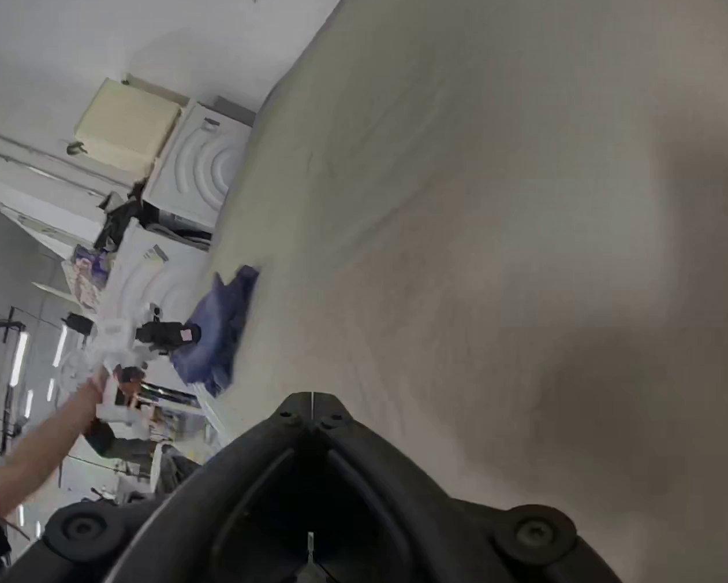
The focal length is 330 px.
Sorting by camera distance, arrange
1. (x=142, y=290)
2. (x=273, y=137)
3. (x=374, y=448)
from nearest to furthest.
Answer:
1. (x=374, y=448)
2. (x=273, y=137)
3. (x=142, y=290)

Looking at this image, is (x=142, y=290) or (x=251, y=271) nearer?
(x=251, y=271)

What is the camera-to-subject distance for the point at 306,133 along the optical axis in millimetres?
463

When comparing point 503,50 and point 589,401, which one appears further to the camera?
point 503,50

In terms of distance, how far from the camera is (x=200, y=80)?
3.914 ft

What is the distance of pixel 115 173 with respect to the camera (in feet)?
5.167

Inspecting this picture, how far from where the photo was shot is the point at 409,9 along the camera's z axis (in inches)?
10.67

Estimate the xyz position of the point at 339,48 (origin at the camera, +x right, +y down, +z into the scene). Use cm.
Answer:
(-3.1, -44.0, 48.7)

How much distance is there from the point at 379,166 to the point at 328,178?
10.4 centimetres

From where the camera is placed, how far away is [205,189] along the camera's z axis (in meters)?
1.191

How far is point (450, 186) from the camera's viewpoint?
0.163 meters

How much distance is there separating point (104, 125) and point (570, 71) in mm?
1700

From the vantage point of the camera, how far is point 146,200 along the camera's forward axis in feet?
3.461

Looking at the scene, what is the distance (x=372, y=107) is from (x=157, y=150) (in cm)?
139.1

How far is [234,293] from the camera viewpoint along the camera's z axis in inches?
17.77

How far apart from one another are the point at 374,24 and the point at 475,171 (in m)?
0.376

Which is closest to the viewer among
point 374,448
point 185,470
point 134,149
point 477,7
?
point 374,448

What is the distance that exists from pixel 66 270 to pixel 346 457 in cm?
152.0

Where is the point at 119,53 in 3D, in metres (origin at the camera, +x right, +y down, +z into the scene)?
(-1.139, -1.124, 0.969)

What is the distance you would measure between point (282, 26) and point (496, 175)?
1.245 metres

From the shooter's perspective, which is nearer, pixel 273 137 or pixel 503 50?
pixel 503 50

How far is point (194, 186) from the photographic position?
3.819 feet

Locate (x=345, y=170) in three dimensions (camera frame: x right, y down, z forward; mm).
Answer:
(-16, -112, 291)
